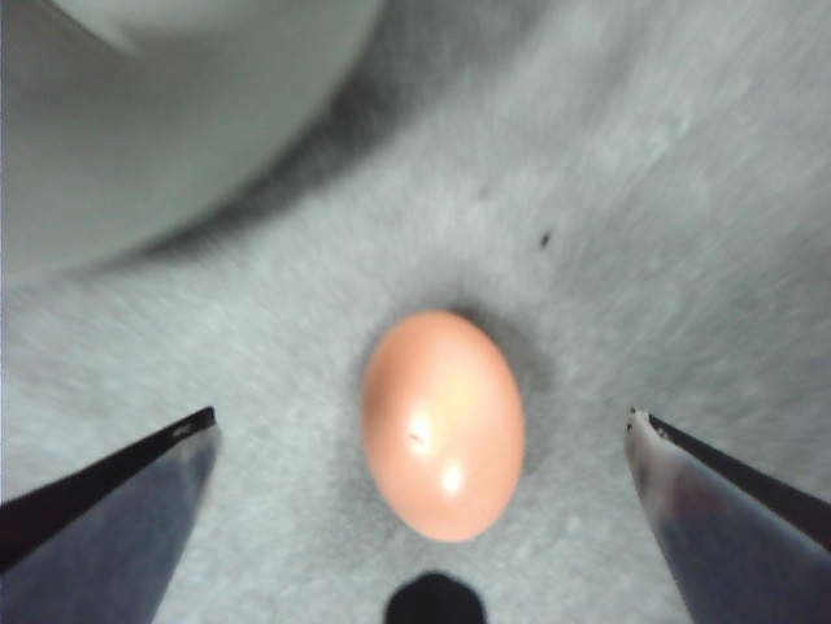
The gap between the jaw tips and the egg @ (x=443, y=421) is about 1.6 cm.
